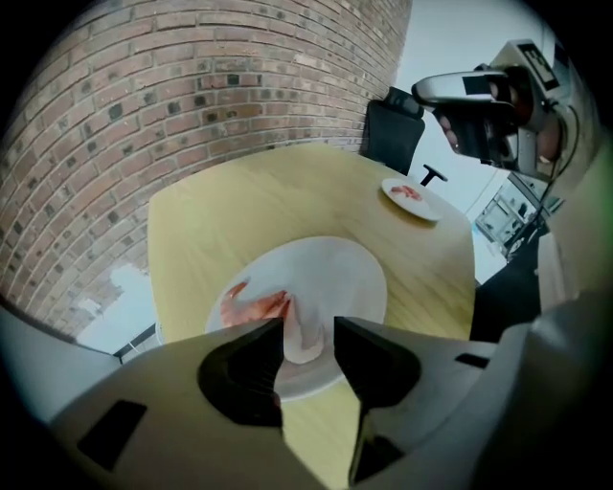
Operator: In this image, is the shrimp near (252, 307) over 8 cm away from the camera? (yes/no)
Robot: yes
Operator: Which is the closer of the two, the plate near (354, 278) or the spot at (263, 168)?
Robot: the plate near (354, 278)
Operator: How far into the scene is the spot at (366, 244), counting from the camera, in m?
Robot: about 0.183 m
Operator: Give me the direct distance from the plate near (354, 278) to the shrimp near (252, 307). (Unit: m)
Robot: about 0.103 m
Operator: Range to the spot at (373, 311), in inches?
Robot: about 5.1 in
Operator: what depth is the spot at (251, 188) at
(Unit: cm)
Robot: about 25.2 cm
